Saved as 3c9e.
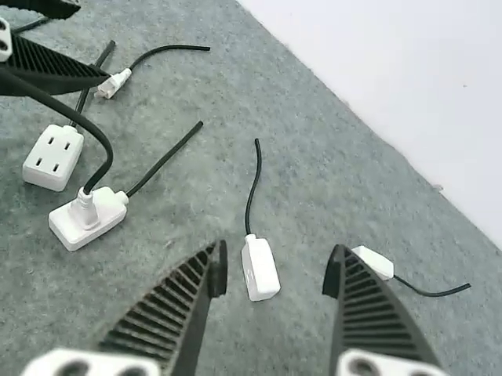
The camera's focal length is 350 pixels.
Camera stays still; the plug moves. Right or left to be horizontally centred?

Right

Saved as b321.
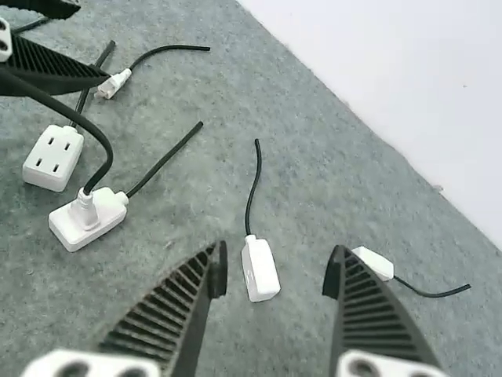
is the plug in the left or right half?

Left

